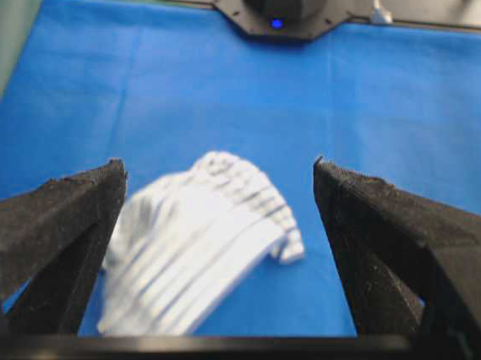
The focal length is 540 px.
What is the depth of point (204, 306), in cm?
52.2
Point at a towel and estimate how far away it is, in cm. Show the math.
Pixel: (195, 242)
Edge pixels: (103, 302), (274, 187)
Size in pixels = sqrt((274 - 103)^2 + (302 - 187)^2) = 206 px
Real size ≈ 21.8 cm
Distance = focal length * real size / size in pixels = 540 * 21.8 / 206 = 57.1 cm
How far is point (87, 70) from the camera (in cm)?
74.5
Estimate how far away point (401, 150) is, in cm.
66.6
